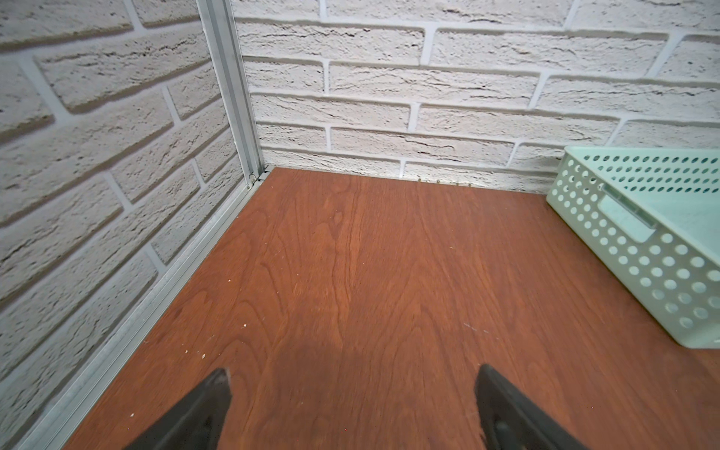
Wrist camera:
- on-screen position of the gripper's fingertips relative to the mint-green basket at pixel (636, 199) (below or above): Below
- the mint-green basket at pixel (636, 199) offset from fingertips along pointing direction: 19.5cm
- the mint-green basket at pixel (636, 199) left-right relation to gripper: Right
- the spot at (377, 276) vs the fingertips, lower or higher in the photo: Higher
